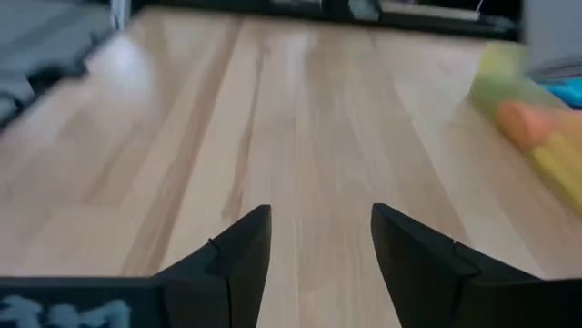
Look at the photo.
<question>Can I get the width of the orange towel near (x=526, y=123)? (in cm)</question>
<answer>About 4.3cm</answer>
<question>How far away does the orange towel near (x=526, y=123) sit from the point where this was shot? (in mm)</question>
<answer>About 310mm</answer>
